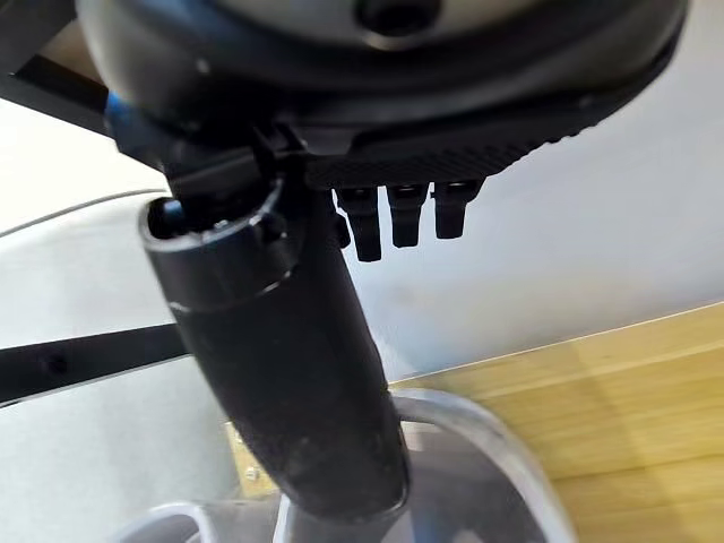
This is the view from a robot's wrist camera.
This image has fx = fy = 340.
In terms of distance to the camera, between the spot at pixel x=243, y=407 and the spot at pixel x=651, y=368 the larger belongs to the spot at pixel x=651, y=368.
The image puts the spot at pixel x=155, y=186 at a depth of 359 millimetres.
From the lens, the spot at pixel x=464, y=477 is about 168 millimetres away.
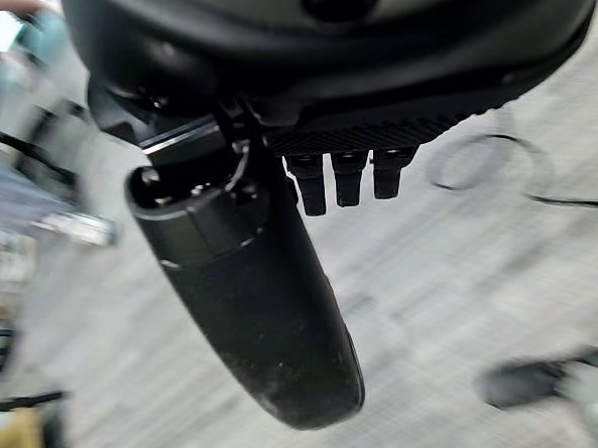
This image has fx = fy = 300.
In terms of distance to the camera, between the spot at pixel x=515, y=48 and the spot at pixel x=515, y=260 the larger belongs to the spot at pixel x=515, y=260.
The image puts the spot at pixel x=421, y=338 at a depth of 622 millimetres.
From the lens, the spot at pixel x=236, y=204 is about 61 millimetres away.
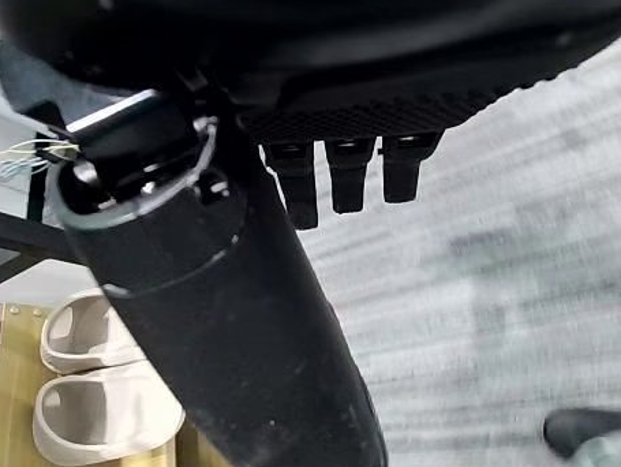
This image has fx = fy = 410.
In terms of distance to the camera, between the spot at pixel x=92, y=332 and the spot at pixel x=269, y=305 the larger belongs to the spot at pixel x=92, y=332.
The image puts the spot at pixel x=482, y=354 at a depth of 587 millimetres.
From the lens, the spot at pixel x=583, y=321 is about 546 millimetres away.
